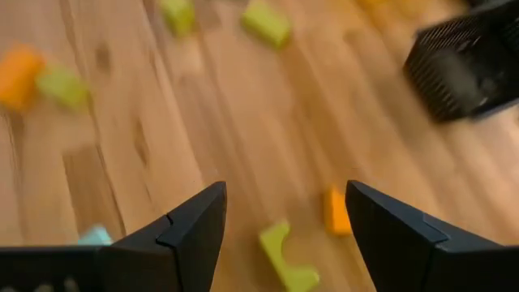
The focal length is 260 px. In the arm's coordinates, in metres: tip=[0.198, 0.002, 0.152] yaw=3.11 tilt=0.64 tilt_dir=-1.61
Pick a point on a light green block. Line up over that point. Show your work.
Light green block: at (300, 276)
Where the gripper would land: (273, 210)
Offset right in the picture ≈ 0.026 m
Offset up in the picture ≈ -0.062 m
Picture right, in the arm's axes = (cos(yaw), sin(yaw)) = (cos(3.11), sin(3.11)) = (-1.000, 0.032)
Picture up, in the arm's axes = (-sin(yaw), cos(yaw)) = (-0.032, -1.000)
Move = offset right × picture right + offset up × picture up = 0.026 × (-1.000, 0.032) + (-0.062) × (-0.032, -1.000) = (-0.024, 0.063) m
Target = tip + move = (0.198, 0.002) + (-0.024, 0.063) = (0.174, 0.065) m
Distance to move = √((-0.024)² + 0.063²) = 0.067 m
Lined up before moving (within 0.02 m)? 0.067 ≥ 0.02, so no
